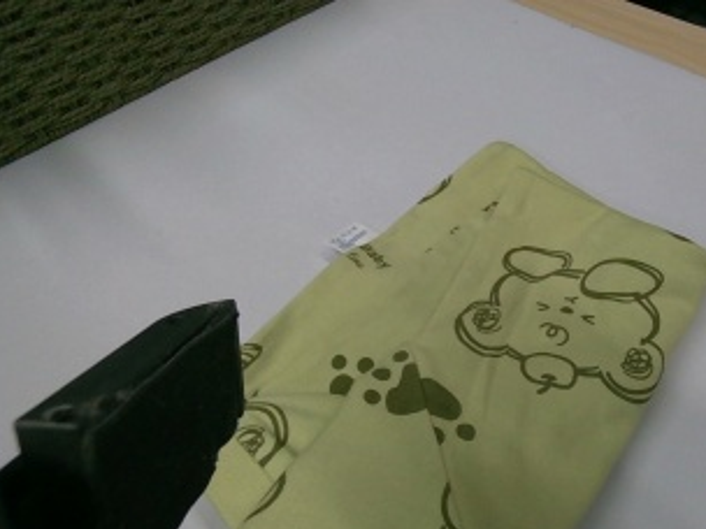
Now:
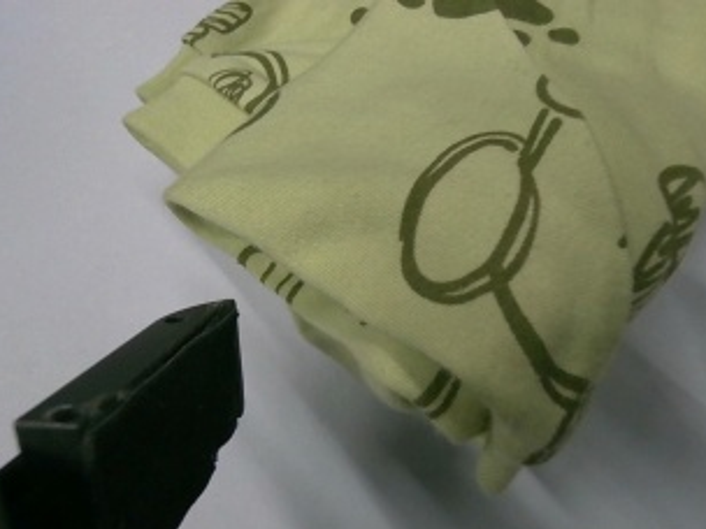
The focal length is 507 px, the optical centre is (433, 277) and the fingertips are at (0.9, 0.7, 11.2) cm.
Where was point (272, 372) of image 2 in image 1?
out of view
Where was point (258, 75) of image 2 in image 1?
[268, 432]
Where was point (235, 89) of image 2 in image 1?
[253, 445]
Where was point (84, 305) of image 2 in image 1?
out of view
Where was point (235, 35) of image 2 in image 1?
[249, 371]
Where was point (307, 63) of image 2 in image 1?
[301, 430]
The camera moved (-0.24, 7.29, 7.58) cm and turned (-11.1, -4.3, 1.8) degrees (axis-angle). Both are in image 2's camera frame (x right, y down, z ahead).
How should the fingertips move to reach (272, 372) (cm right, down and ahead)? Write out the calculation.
Same point in image 1: out of view, so can't triangulate
Estimated depth ≈ 12.6 cm
Right of the camera = (x − centre x) × depth / focal length = (272 − 433) × 12.6 / 507 = -4.0 cm
Down from the camera = (y − centre y) × depth / focal length = (372 − 277) × 12.6 / 507 = 2.4 cm
Offset = (right, down, depth) − fingertips = (-4.0, 2.4, 12.6) − (0.9, 0.7, 11.2) = (-4.9, 1.7, 1.4) cm
Would closing now pinch that exact spot? no
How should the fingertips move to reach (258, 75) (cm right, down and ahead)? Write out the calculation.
Same point in image 1: (268, 432)
Lens distortion: small
With the camera's turn undone = (268, 432) rotated by (11.1, 4.3, -1.8) degrees = (318, 331)
Disparity in y = 331 − 75 = 256 px
Pixels from centre = 331 − 277 = 54 px
Depth = (focal length × move down − pixels from centre × move ahead) / disparity = (507 × 7.29 − 54 × 7.58) / 256 = (3696.03 − 409.32) / 256 = 3286.71 / 256 = 12.8 cm
Right of the camera = (x − centre x) × depth / focal length = (258 − 433) × 12.8 / 507 = -4.4 cm
Down from the camera = (y − centre y) × depth / focal length = (75 − 277) × 12.8 / 507 = -5.1 cm
Offset = (right, down, depth) − fingertips = (-4.4, -5.1, 12.8) − (0.9, 0.7, 11.2) = (-5.3, -5.8, 1.6) cm
Would closing now pinch that exact spot? no
